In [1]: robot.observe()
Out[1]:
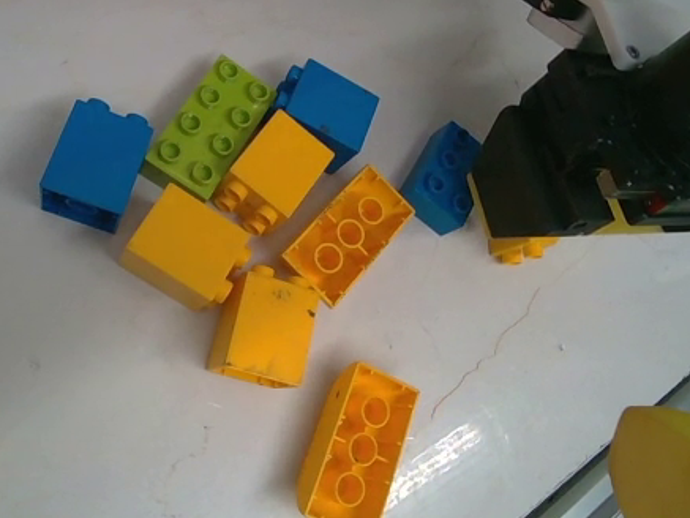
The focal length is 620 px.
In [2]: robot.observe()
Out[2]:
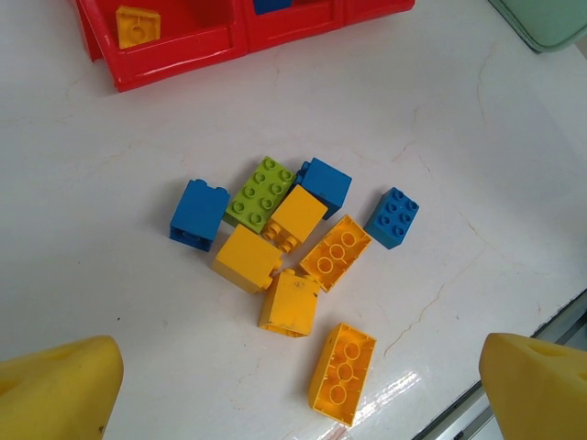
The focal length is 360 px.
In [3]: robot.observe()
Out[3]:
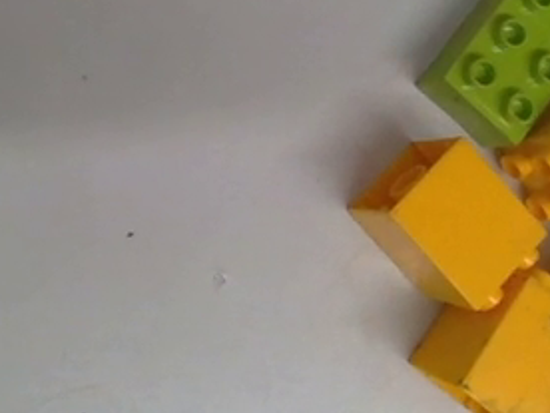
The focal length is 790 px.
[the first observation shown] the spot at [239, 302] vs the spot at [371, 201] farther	the spot at [371, 201]
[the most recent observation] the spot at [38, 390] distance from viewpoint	8.8 inches
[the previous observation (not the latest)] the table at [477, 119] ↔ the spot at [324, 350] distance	13.6 inches
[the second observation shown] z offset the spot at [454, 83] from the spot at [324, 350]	7.1 inches
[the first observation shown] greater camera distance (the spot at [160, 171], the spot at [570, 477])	the spot at [570, 477]
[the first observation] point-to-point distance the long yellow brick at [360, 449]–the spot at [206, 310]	3.4 inches
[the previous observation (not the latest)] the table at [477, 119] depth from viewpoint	17.4 inches
